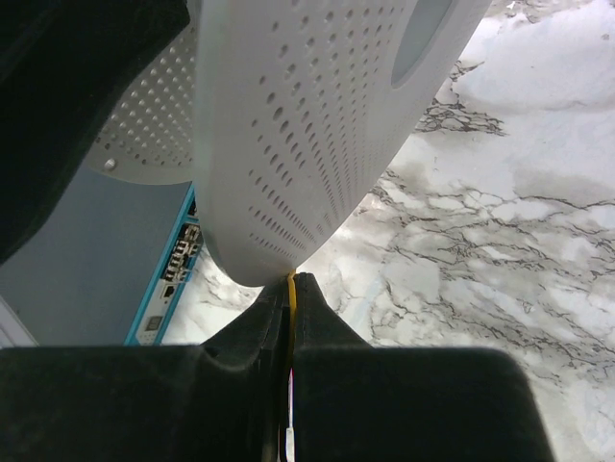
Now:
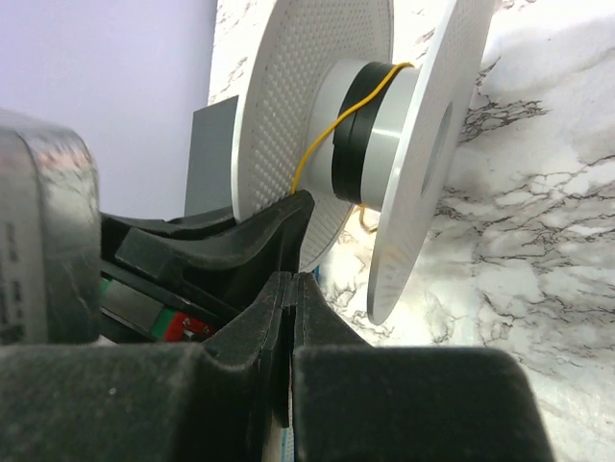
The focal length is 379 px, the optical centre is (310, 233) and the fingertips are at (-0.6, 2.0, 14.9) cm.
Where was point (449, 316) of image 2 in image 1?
[346, 293]
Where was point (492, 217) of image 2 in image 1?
[420, 213]
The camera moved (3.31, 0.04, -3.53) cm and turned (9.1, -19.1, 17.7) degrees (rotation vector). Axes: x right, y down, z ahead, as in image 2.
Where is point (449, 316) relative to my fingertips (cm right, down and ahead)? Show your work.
Same point in image 1: (346, 293)
Lens distortion: small
Corrected for the turn = (346, 293) rotated by (-9.1, 19.1, -17.7) degrees = (515, 329)
Parallax in x = 515 - 449 = 66 px
Pixels from centre = 515 - 310 = 205 px
Depth = (focal length * move right - pixels from centre * move ahead) / parallax = (379 * 3.31 - 205 * (-3.53)) / 66 = (1254.49 - (-723.65)) / 66 = 1978.14 / 66 = 30.0 cm
Right of the camera = (x - centre x) * depth / focal length = (449 - 310) * 30.0 / 379 = 11.0 cm
Down from the camera = (y - centre y) * depth / focal length = (316 - 233) * 30.0 / 379 = 6.6 cm
Offset = (right, down, depth) - fingertips = (11.0, 6.6, 30.0) - (-0.6, 2.0, 14.9) = (11.6, 4.6, 15.1) cm
Between the fingers? no
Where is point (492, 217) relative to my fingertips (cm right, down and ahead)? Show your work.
Same point in image 1: (420, 213)
Lens distortion: small
Corrected for the turn = (420, 213) rotated by (-9.1, 19.1, -17.7) degrees = (571, 215)
Parallax in x = 571 - 492 = 79 px
Pixels from centre = 571 - 310 = 261 px
Depth = (focal length * move right - pixels from centre * move ahead) / parallax = (379 * 3.31 - 261 * (-3.53)) / 79 = (1254.49 - (-921.33)) / 79 = 2175.82 / 79 = 27.5 cm
Right of the camera ≈ 13.4 cm
Down from the camera ≈ -1.2 cm
Offset = (right, down, depth) - fingertips = (13.4, -1.2, 27.5) - (-0.6, 2.0, 14.9) = (14.0, -3.2, 12.6) cm
Between the fingers? no
